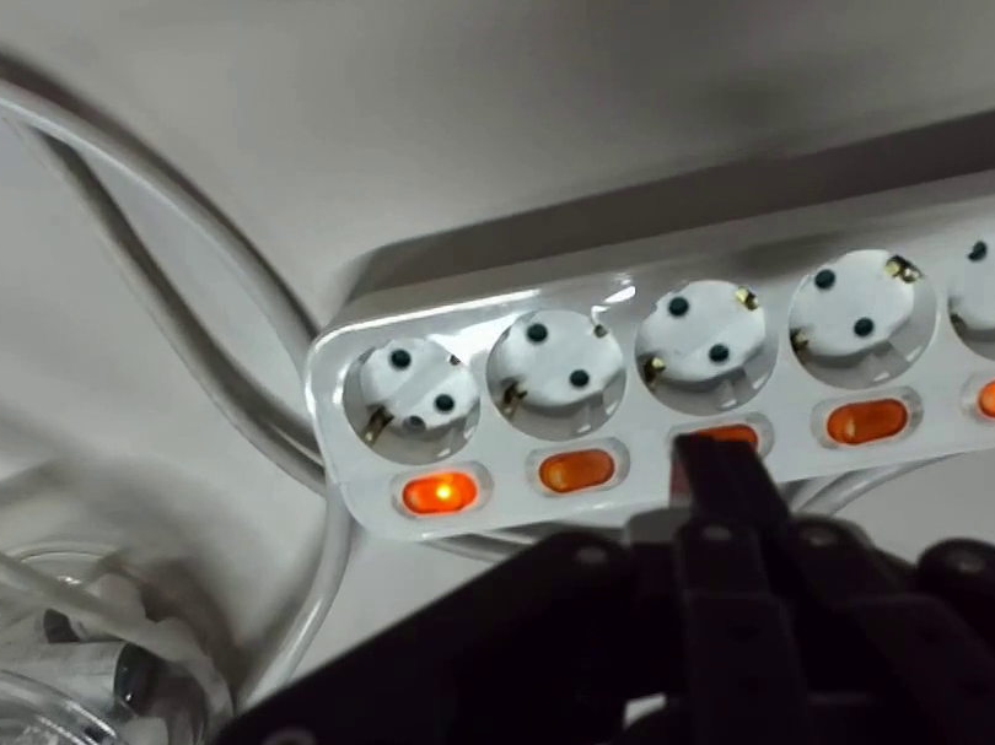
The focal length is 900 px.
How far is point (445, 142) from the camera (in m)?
0.269
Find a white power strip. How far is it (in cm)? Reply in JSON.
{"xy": [969, 304], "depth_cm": 25.6}
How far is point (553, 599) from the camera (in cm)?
11.0
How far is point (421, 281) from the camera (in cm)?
27.2
